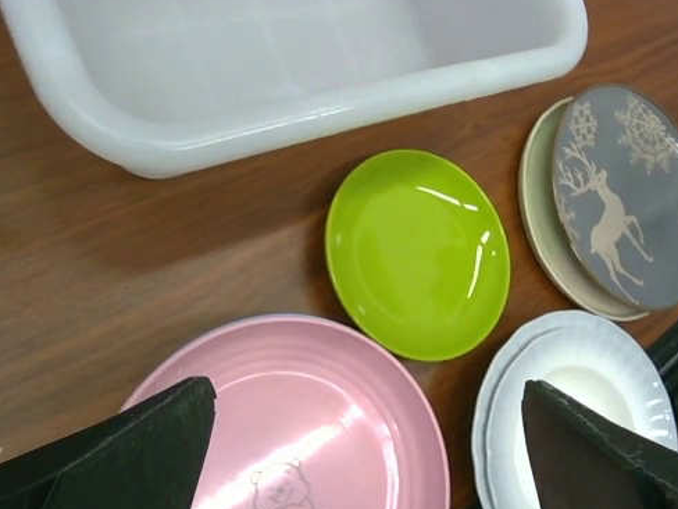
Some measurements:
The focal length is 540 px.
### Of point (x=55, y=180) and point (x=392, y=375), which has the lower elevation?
point (x=55, y=180)

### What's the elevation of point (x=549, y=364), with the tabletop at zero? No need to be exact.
37 millimetres

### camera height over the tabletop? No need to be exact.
341 millimetres

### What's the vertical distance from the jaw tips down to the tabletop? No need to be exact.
204 millimetres

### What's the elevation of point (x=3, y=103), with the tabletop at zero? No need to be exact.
0 millimetres

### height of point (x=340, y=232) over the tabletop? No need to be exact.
21 millimetres

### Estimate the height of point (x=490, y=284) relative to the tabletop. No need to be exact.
16 millimetres

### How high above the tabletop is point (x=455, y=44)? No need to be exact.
37 millimetres

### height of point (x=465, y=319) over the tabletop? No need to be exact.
15 millimetres

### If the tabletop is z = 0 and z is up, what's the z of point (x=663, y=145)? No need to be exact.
23 millimetres

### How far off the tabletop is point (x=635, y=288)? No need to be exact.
23 millimetres

